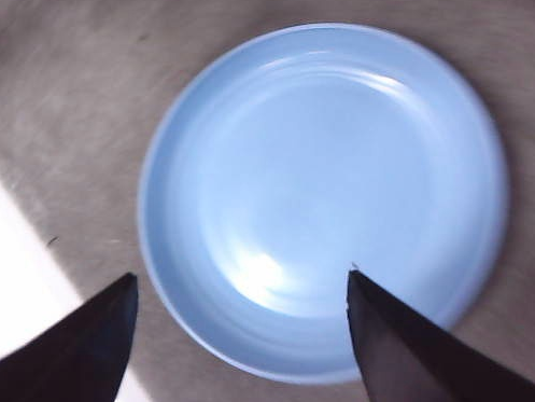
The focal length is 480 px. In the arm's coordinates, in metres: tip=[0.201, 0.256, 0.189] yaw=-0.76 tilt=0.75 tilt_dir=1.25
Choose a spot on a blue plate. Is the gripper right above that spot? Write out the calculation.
Blue plate: at (328, 149)
Spot straight below the gripper: (348, 307)
Error right in the image: about -0.005 m
Error up in the image: about 0.089 m
Image right, in the arm's axes = (cos(yaw), sin(yaw)) = (cos(-0.76), sin(-0.76)) = (0.725, -0.689)
Image up, in the arm's axes = (-sin(yaw), cos(yaw)) = (0.689, 0.725)
Move = error right * image right + error up * image up = -0.005 * (0.725, -0.689) + 0.089 * (0.689, 0.725) = (0.058, 0.068) m
New position = tip + move = (0.201, 0.256) + (0.058, 0.068) = (0.259, 0.324) m
Distance to move = sqrt(0.058^2 + 0.068^2) = 0.089 m
Lined up (within 0.02 m)? 0.089 >= 0.02, so no
